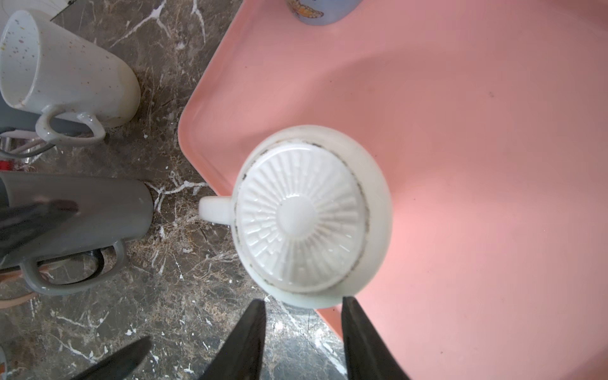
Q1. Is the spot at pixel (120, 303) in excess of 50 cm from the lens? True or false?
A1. False

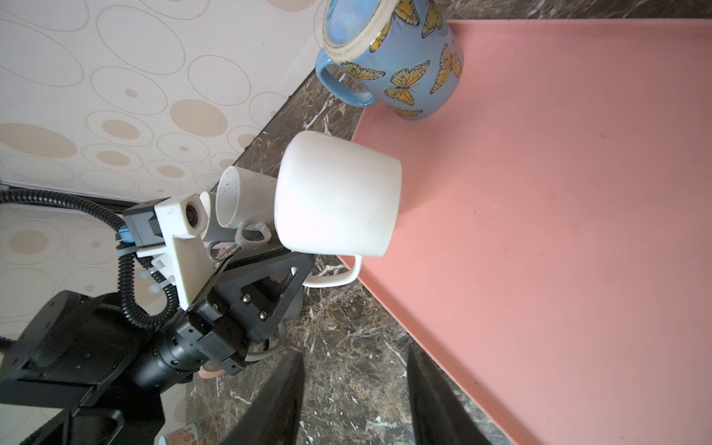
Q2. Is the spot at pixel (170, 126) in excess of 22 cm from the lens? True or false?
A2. True

